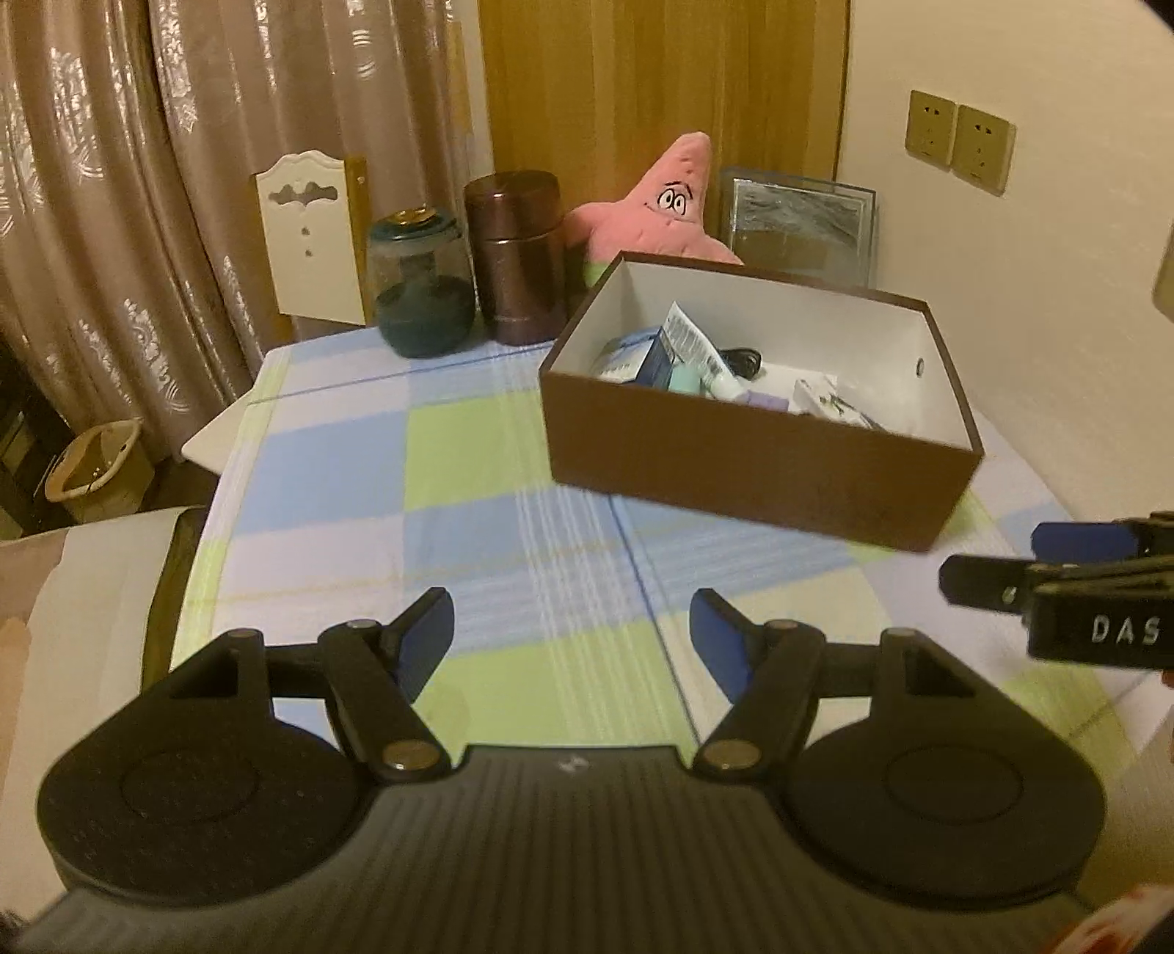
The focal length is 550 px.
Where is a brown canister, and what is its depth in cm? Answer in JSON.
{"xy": [517, 257], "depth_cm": 57.6}
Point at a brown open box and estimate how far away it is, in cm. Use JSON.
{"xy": [756, 459], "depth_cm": 38.7}
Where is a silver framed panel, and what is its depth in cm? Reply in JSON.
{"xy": [796, 224], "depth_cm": 64.5}
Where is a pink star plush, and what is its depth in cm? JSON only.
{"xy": [671, 202], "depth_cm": 59.6}
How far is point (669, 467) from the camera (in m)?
0.422
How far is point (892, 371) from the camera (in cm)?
53.7
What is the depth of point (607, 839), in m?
0.047
